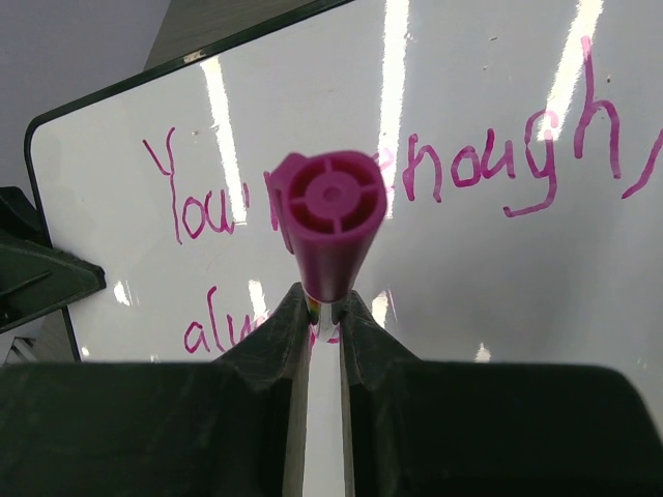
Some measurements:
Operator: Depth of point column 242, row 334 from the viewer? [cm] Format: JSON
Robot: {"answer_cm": 23}
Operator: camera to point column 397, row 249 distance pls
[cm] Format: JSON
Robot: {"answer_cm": 18}
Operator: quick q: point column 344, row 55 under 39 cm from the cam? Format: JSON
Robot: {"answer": true}
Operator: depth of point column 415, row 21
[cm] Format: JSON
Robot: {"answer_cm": 16}
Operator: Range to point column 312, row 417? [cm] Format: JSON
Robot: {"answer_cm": 22}
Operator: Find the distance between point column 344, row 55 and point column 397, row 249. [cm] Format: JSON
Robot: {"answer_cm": 9}
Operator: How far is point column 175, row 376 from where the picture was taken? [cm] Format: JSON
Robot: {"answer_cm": 3}
